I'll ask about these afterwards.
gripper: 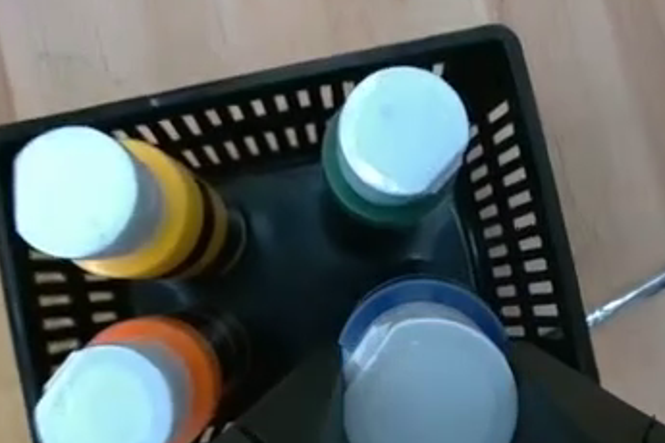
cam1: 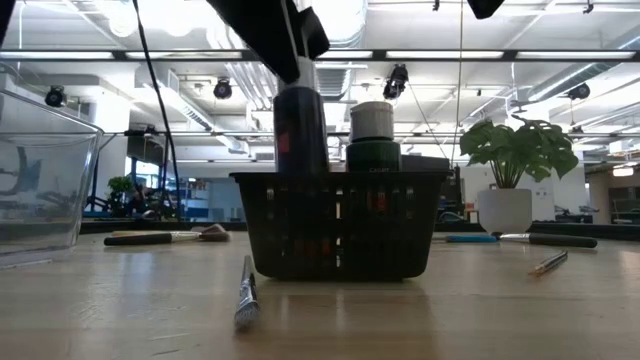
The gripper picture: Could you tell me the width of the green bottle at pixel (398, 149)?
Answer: 2.8 cm
